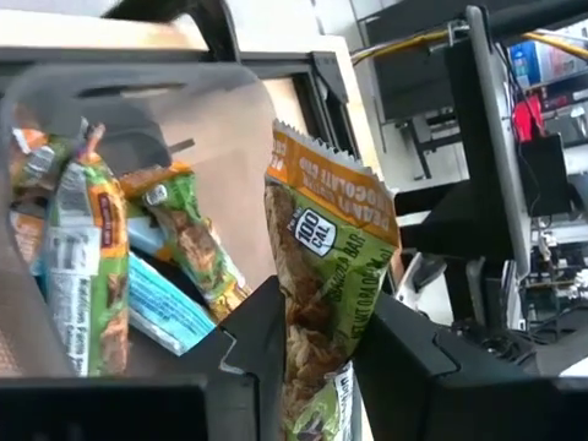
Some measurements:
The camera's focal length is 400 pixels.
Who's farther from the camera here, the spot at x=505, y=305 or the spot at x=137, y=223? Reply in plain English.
The spot at x=505, y=305 is further away.
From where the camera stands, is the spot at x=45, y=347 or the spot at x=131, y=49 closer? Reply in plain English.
The spot at x=45, y=347 sits closer.
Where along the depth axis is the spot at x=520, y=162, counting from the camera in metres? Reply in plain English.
0.879 m or so.
